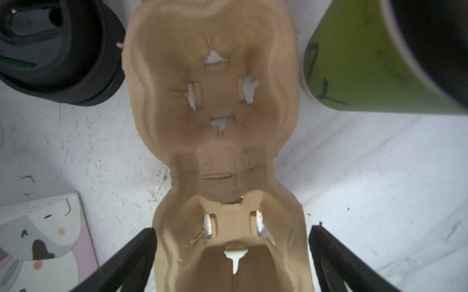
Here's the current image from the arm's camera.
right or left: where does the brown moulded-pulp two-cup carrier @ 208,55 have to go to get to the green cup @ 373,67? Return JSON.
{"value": "right"}

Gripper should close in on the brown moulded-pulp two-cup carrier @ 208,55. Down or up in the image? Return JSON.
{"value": "up"}

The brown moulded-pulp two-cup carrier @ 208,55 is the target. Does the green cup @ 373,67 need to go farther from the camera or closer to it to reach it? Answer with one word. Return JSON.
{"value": "farther"}

